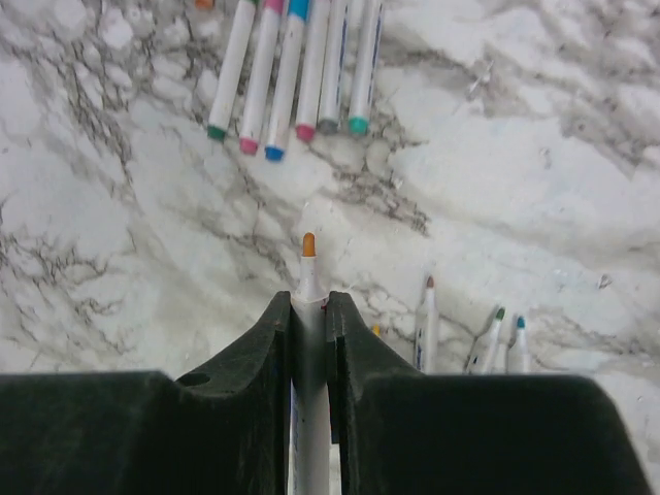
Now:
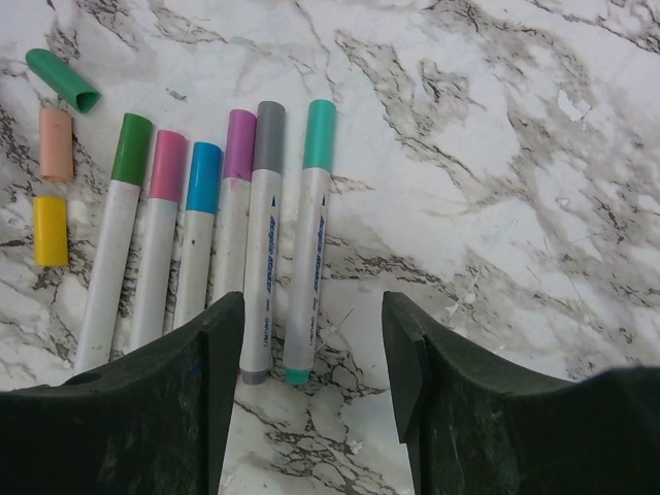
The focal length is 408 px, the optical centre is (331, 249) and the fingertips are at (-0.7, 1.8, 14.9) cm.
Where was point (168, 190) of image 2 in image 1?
[275, 3]
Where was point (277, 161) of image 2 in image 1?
out of view
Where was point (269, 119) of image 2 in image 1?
out of view
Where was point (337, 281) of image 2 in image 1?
[388, 68]
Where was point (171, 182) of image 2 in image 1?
out of view
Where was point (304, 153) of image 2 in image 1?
out of view
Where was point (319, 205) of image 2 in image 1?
[377, 12]
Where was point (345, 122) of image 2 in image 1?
out of view
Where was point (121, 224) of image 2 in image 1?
[243, 28]
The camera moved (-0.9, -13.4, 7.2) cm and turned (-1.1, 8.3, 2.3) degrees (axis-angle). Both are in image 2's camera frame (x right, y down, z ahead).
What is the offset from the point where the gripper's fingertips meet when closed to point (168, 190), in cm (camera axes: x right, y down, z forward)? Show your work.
Match in image 1: (275, 3)
Lens distortion: small
Without the rotation = (275, 3) rotated by (1.1, -8.3, -2.3) degrees = (201, -12)
Parallax in y = -12 - 190 = -202 px
Pixels from centre = -12 - 249 = -261 px
Depth = (focal length * move down - pixels from centre * move ahead) / parallax = (408 * (-13.4) - (-261) * 7.2) / (-202) = (-5467.2 - (-1879.2)) / (-202) = -3588 / (-202) = 17.8 cm
Right of the camera = (x - centre x) * depth / focal length = (168 - 331) * 17.8 / 408 = -7.1 cm
Down from the camera = (y - centre y) * depth / focal length = (190 - 249) * 17.8 / 408 = -2.6 cm
From the fingertips = (right, down, depth) - fingertips = (-7.1, -2.6, 17.8) - (-0.7, 1.8, 14.9) = (-6.4, -4.4, 2.9) cm
Would the fingertips close on that exact spot? no
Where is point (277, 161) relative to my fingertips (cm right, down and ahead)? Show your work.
Match in image 1: out of view, so can't triangulate
Depth: about 17.7 cm
Right of the camera = (x - centre x) * depth / focal length = (277 - 331) * 17.7 / 408 = -2.3 cm
Down from the camera = (y - centre y) * depth / focal length = (161 - 249) * 17.7 / 408 = -3.8 cm
From the fingertips = (right, down, depth) - fingertips = (-2.3, -3.8, 17.7) - (-0.7, 1.8, 14.9) = (-1.6, -5.6, 2.8) cm
Would the fingertips close on that exact spot? no
